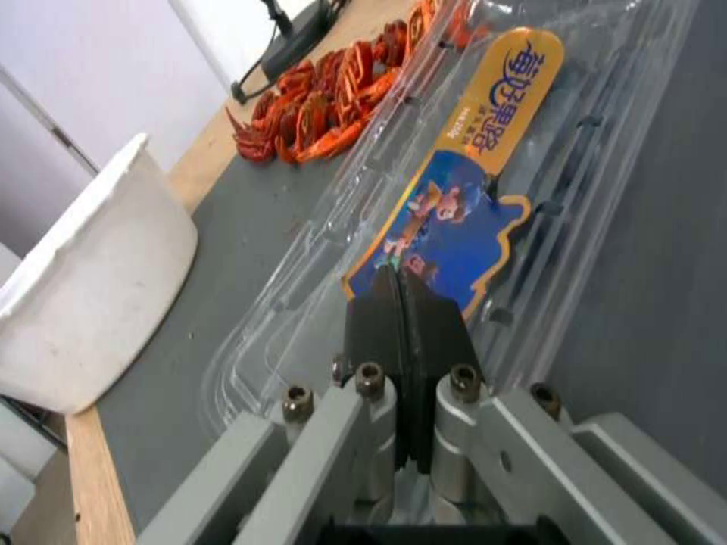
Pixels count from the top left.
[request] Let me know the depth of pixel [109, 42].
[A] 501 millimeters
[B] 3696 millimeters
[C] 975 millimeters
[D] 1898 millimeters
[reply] [C]
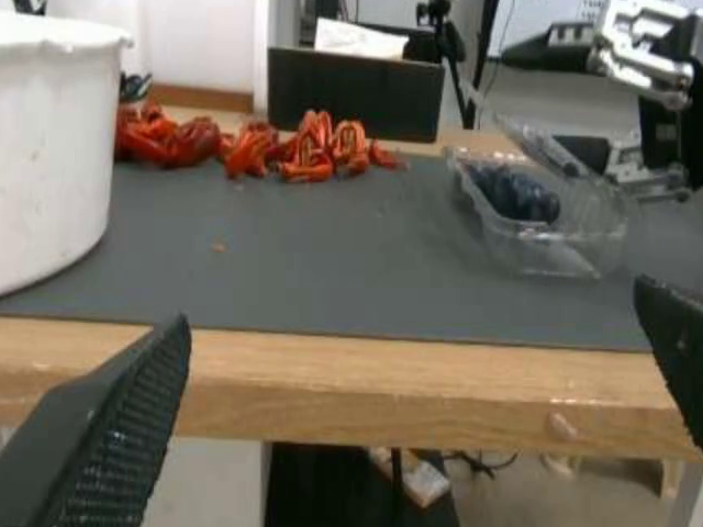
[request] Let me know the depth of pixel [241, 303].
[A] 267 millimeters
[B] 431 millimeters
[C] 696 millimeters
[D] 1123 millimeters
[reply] [A]
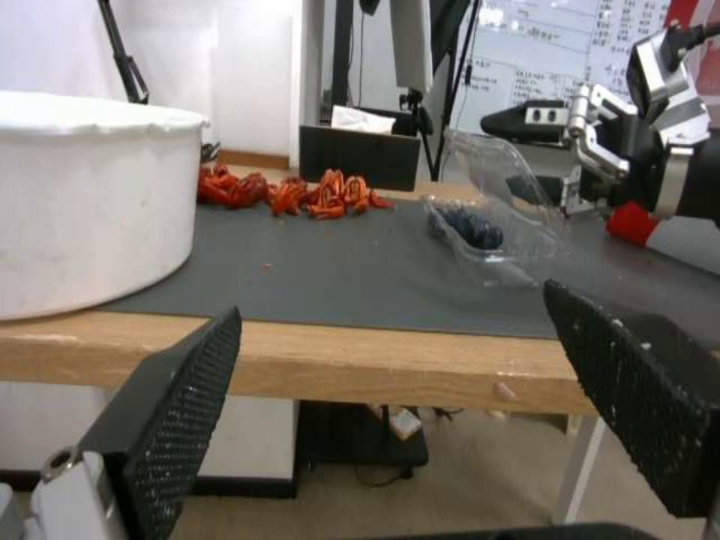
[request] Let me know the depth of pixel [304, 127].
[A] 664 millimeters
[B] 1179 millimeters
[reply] [A]
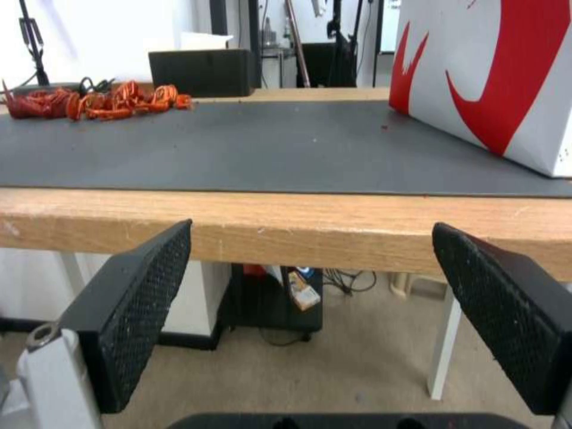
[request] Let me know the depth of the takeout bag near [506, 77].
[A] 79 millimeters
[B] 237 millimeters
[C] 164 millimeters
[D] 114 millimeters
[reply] [B]
